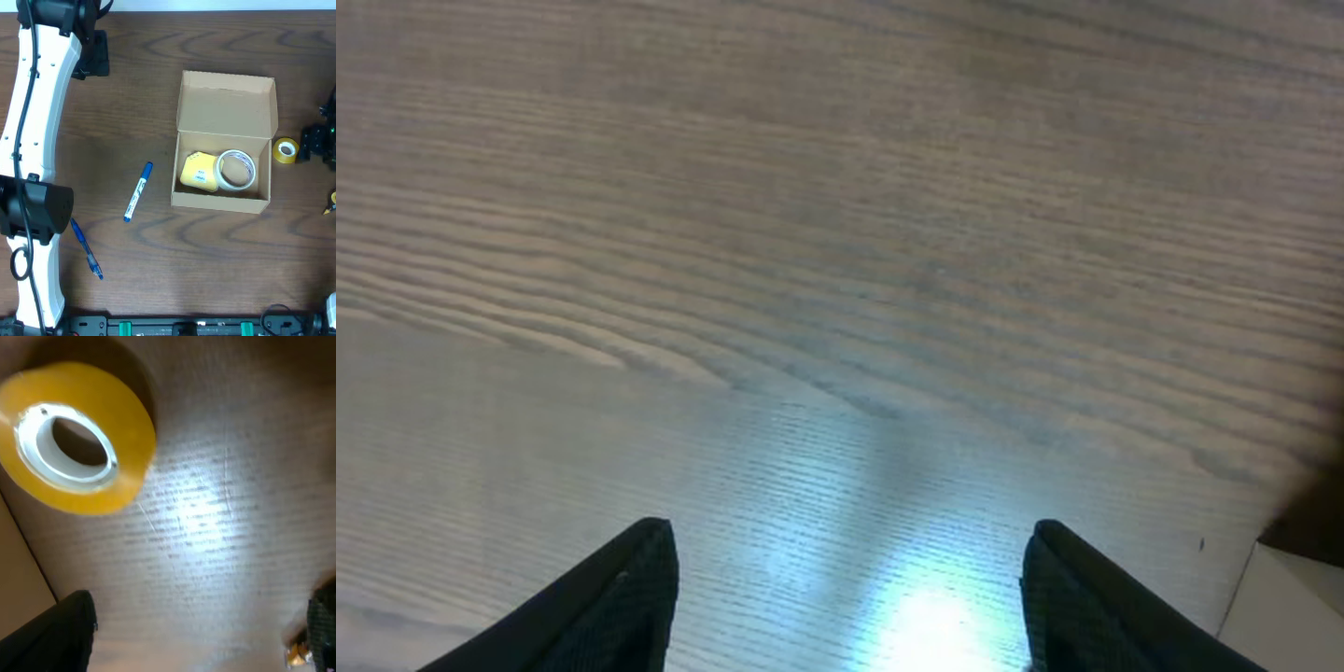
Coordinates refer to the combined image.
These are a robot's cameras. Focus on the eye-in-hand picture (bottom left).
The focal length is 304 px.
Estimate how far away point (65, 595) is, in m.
0.177
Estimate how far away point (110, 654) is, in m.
0.204
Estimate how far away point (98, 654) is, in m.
0.206
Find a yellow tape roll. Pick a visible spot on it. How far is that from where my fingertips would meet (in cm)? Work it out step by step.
Where the fingertips would meet: pixel (199, 614), depth ≈ 9.5 cm
Yellow tape roll: pixel (117, 466), depth ≈ 10.9 cm
Ahead = object depth - fingertip depth = 10.9 - 9.5 = 1.4 cm
Right of the fingertips ≈ -2.9 cm
Down from the fingertips ≈ -4.8 cm
Total distance = √(ahead² + right² + down²) = √(1.4² + (-2.9)² + (-4.8)²) = 5.8 cm
